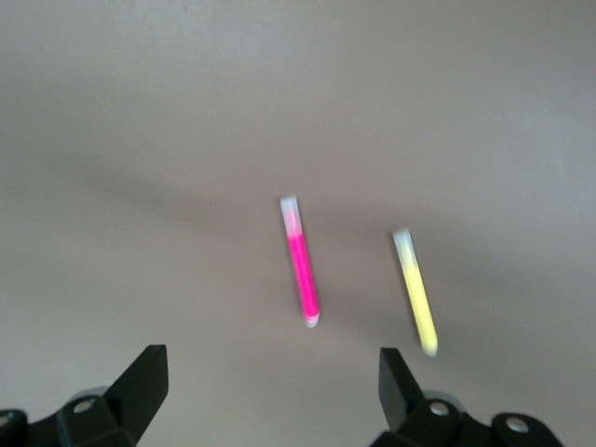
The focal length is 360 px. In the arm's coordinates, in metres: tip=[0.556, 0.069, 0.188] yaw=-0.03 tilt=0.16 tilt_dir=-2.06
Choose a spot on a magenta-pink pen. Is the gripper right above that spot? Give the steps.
Magenta-pink pen: pixel (296, 242)
Going straight down, the gripper lands at: (301, 237)
Offset right in the image ≈ -0.004 m
Offset up in the image ≈ -0.005 m
Image right, in the arm's axes = (cos(yaw), sin(yaw)) = (cos(-0.03), sin(-0.03)) = (1.000, -0.030)
Image up, in the arm's axes = (-sin(yaw), cos(yaw)) = (0.030, 1.000)
Move = offset right × image right + offset up × image up = -0.004 × (1.000, -0.030) + (-0.005) × (0.030, 1.000) = (-0.004, -0.005) m
Goal = tip + move = (0.556, 0.069) + (-0.004, -0.005) = (0.552, 0.064) m
Length of the move = √((-0.004)² + (-0.005)²) = 0.006 m
Lined up (within 0.02 m)? 0.006 < 0.02, so yes
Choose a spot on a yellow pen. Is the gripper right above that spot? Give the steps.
Yellow pen: pixel (402, 237)
Going straight down, the gripper lands at: (301, 237)
Offset right in the image ≈ 0.096 m
Offset up in the image ≈ 0.000 m
Image right, in the arm's axes = (cos(yaw), sin(yaw)) = (cos(-0.03), sin(-0.03)) = (1.000, -0.030)
Image up, in the arm's axes = (-sin(yaw), cos(yaw)) = (0.030, 1.000)
Move = offset right × image right + offset up × image up = 0.096 × (1.000, -0.030) + 0.000 × (0.030, 1.000) = (0.096, -0.003) m
Goal = tip + move = (0.556, 0.069) + (0.096, -0.003) = (0.652, 0.066) m
Length of the move = √(0.096² + (-0.003)²) = 0.096 m
Lined up (within 0.02 m)? 0.096 ≥ 0.02, so no
